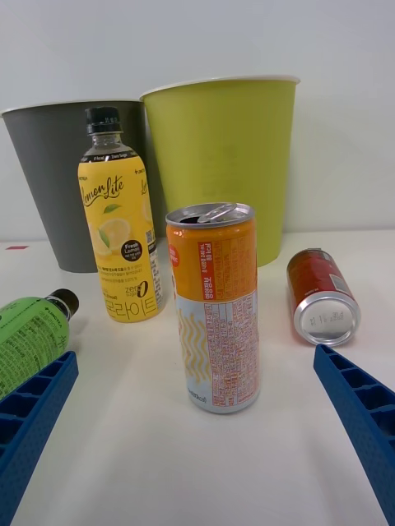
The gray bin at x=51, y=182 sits 41.9 centimeters from the camera.
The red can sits 25.3 centimeters from the camera.
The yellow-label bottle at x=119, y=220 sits 29.5 centimeters from the camera.
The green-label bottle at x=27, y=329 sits 23.9 centimeters from the camera.
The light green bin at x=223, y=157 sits 37.2 centimeters from the camera.
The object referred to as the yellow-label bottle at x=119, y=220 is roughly 20.5 centimeters long.
